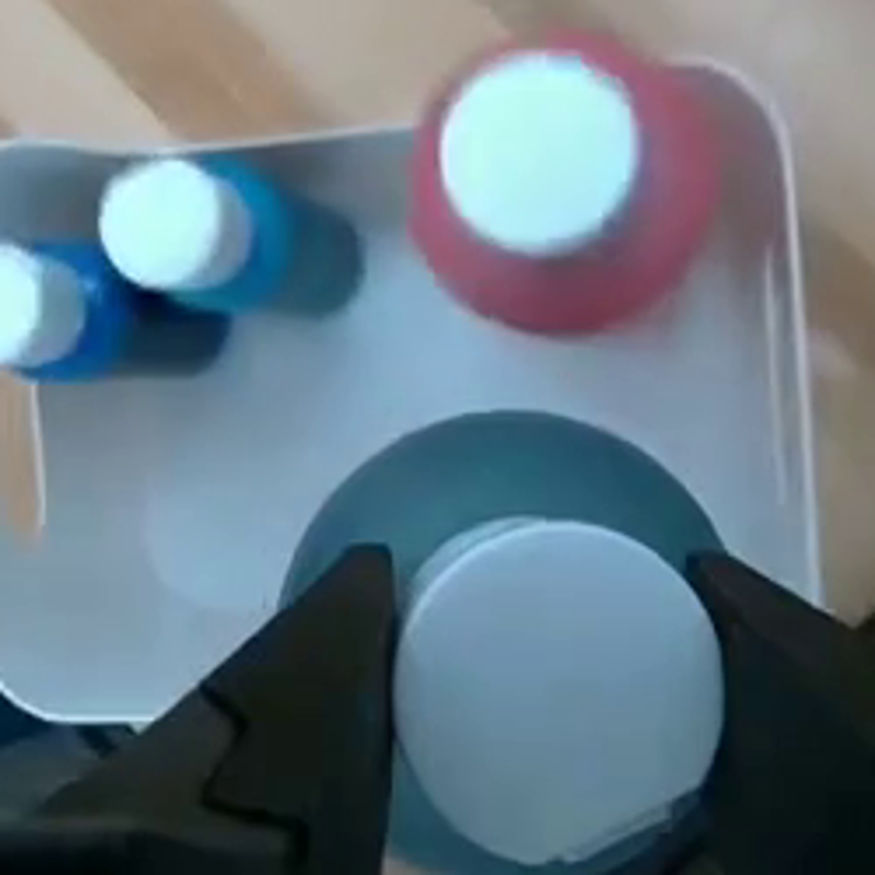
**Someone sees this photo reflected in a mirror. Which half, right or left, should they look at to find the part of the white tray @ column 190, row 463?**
Right.

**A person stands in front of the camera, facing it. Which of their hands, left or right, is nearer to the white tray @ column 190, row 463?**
Right.

